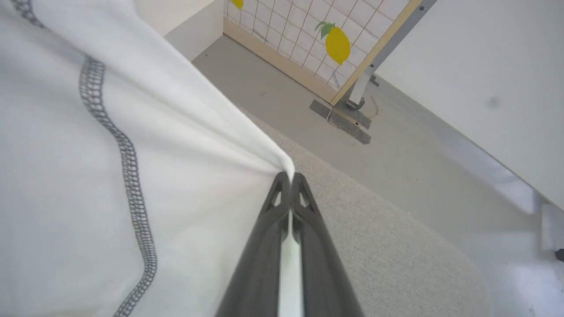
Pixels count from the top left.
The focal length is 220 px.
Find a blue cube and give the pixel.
I can't tell, because I don't see any blue cube.
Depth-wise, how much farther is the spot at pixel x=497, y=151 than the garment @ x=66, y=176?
Approximately 26.4 inches
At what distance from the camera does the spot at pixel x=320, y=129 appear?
Approximately 30.1 inches
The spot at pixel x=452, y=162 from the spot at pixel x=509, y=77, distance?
Approximately 15.3 inches
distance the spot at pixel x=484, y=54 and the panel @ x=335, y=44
Approximately 17.2 inches
